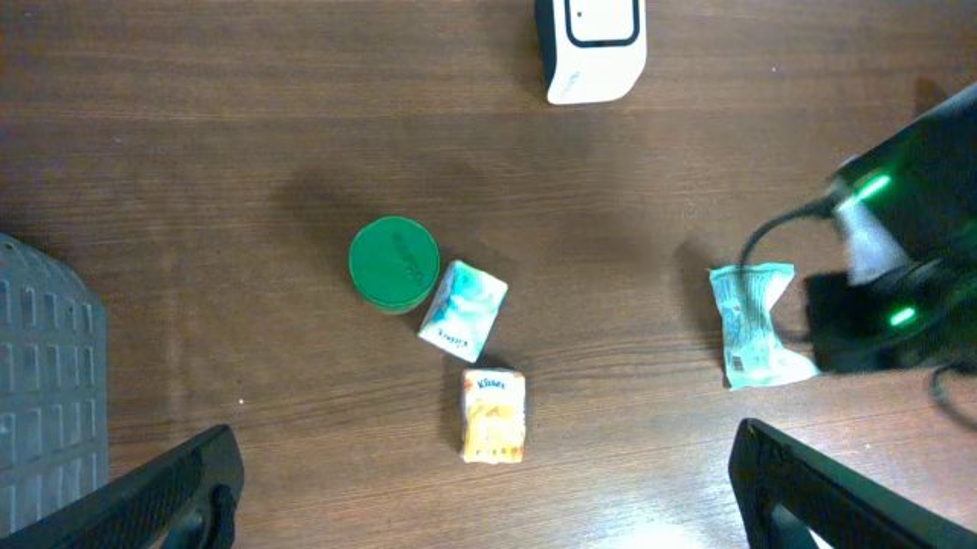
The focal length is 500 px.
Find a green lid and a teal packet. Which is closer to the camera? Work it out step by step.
Green lid: at (394, 258), depth ≈ 36.3 cm
Teal packet: at (765, 365), depth ≈ 47.0 cm
Depths: 36.3 < 47.0
Closer to the camera: green lid
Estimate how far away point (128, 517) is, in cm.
6.7
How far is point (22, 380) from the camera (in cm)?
26.6
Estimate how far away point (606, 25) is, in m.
0.446
